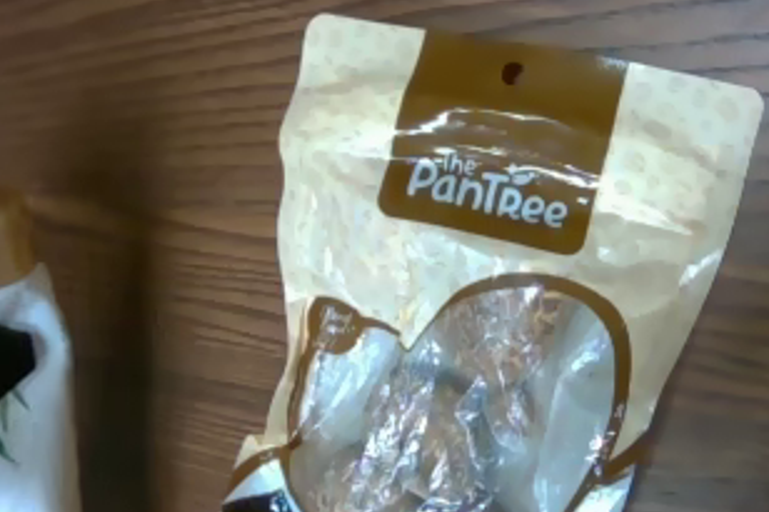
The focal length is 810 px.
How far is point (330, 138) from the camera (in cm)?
28.0
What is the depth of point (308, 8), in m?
0.309
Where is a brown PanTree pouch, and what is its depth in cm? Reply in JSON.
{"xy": [515, 176], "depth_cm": 26.6}
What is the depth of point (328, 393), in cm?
31.2
